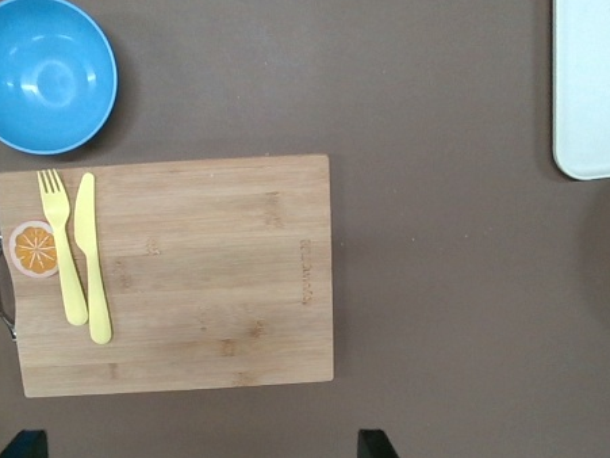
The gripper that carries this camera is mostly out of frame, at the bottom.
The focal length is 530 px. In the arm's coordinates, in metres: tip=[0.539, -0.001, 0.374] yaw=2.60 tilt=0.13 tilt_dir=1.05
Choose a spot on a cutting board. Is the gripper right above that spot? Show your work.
Cutting board: pixel (215, 247)
Spot straight below the gripper: (225, 225)
Gap right in the picture ≈ -0.010 m
Gap up in the picture ≈ -0.021 m
Picture right, in the arm's axes = (cos(yaw), sin(yaw)) = (cos(2.60), sin(2.60)) = (-0.857, 0.516)
Picture up, in the arm's axes = (-sin(yaw), cos(yaw)) = (-0.516, -0.857)
Move = gap right · picture right + gap up · picture up = -0.010 · (-0.857, 0.516) + (-0.021) · (-0.516, -0.857) = (0.019, 0.013) m
New position = tip + move = (0.539, -0.001) + (0.019, 0.013) = (0.558, 0.012) m
Length of the move = √(0.019² + 0.013²) = 0.023 m
Lined up (within 0.02 m)? 0.023 ≥ 0.02, so no
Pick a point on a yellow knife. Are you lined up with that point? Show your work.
Yellow knife: pixel (84, 213)
Spot straight below the gripper: (225, 225)
Gap right in the picture ≈ -0.138 m
Gap up in the picture ≈ 0.015 m
Picture right, in the arm's axes = (cos(yaw), sin(yaw)) = (cos(2.60), sin(2.60)) = (-0.857, 0.516)
Picture up, in the arm's axes = (-sin(yaw), cos(yaw)) = (-0.516, -0.857)
Move = gap right · picture right + gap up · picture up = -0.138 · (-0.857, 0.516) + 0.015 · (-0.516, -0.857) = (0.111, -0.084) m
New position = tip + move = (0.539, -0.001) + (0.111, -0.084) = (0.650, -0.085) m
Length of the move = √(0.111² + (-0.084)²) = 0.139 m
Lined up (within 0.02 m)? 0.139 ≥ 0.02, so no
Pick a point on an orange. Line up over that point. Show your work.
Orange: pixel (33, 244)
Spot straight below the gripper: (225, 225)
Gap right in the picture ≈ -0.190 m
Gap up in the picture ≈ -0.014 m
Picture right, in the arm's axes = (cos(yaw), sin(yaw)) = (cos(2.60), sin(2.60)) = (-0.857, 0.516)
Picture up, in the arm's axes = (-sin(yaw), cos(yaw)) = (-0.516, -0.857)
Move = gap right · picture right + gap up · picture up = -0.190 · (-0.857, 0.516) + (-0.014) · (-0.516, -0.857) = (0.170, -0.086) m
New position = tip + move = (0.539, -0.001) + (0.170, -0.086) = (0.709, -0.087) m
Length of the move = √(0.170² + (-0.086)²) = 0.191 m
Lined up before the move (within 0.02 m)? 0.191 ≥ 0.02, so no
